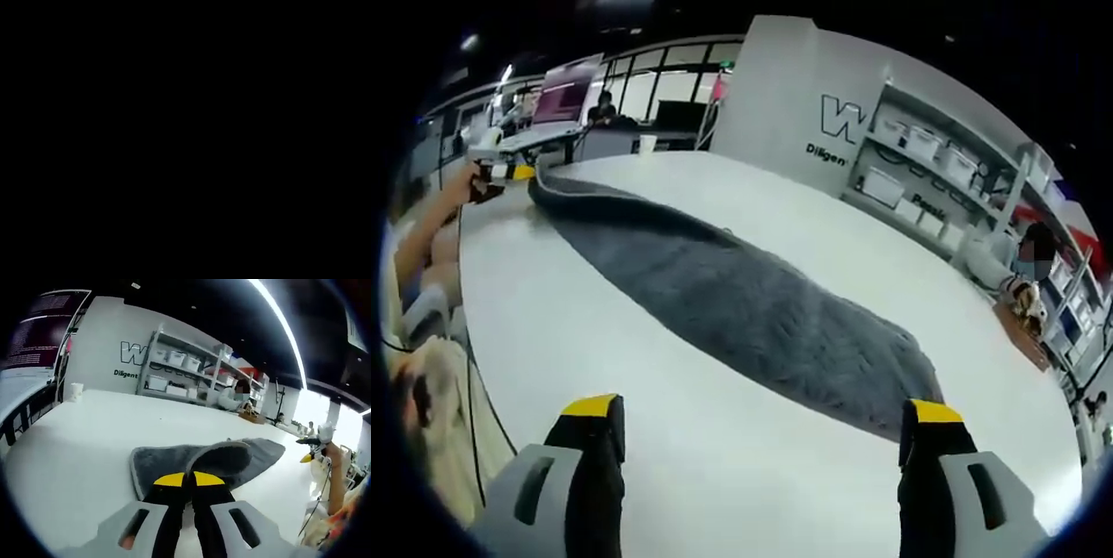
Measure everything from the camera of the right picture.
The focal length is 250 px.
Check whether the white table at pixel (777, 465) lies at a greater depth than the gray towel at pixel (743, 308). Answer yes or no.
No
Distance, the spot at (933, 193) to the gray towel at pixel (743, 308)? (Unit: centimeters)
279.7 centimeters
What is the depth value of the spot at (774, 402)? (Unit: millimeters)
187 millimeters
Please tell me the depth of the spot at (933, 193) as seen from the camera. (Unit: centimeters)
199.1 centimeters
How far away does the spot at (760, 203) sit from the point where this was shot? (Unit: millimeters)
603 millimeters
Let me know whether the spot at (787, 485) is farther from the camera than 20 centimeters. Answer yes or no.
No
